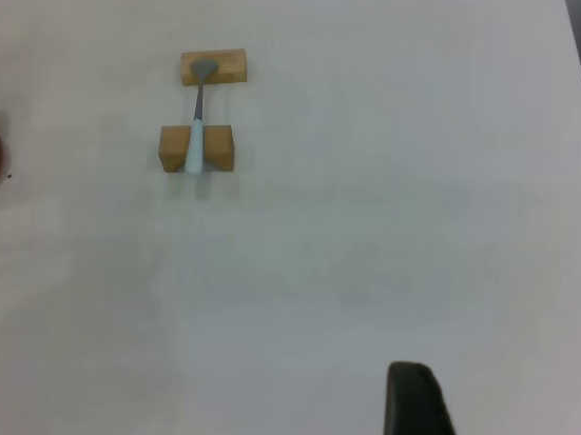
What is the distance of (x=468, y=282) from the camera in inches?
21.24

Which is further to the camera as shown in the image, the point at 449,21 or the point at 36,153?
the point at 449,21

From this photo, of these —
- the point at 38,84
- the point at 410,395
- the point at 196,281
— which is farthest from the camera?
the point at 38,84

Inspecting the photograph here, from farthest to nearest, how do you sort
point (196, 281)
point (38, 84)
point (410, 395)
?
point (38, 84) > point (196, 281) > point (410, 395)

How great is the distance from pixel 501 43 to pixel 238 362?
428 mm

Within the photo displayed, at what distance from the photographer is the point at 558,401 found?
1.612ft

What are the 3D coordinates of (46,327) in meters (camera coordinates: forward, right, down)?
(0.514, -0.196, 0.088)

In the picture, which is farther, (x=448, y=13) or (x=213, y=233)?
(x=448, y=13)

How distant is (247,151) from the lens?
604 millimetres

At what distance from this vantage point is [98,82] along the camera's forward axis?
64.2 centimetres

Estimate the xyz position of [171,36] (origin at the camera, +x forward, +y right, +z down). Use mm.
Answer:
(675, -125, -190)

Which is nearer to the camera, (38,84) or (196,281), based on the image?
(196,281)

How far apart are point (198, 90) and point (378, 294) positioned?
10.41 inches

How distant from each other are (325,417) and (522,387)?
0.503 feet

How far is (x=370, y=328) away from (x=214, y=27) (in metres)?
0.364

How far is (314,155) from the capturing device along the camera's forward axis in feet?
1.976

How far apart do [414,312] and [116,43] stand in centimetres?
40.8

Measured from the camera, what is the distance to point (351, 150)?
606 mm

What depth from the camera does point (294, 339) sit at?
51.2 centimetres

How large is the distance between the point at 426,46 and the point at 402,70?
0.138 ft

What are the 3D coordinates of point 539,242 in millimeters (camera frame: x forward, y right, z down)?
(560, 214, 22)

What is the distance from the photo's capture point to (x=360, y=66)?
0.658m

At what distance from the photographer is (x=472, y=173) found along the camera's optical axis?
0.595 metres
